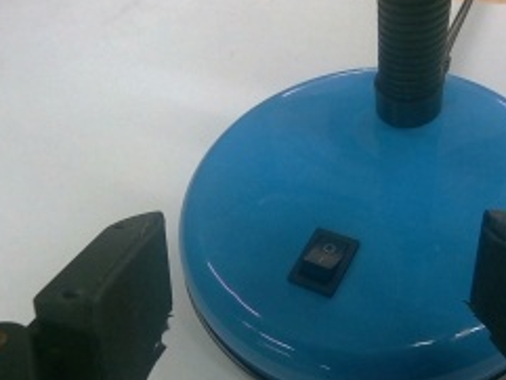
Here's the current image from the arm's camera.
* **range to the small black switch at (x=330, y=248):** 142 mm
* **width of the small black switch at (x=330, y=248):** 14 mm
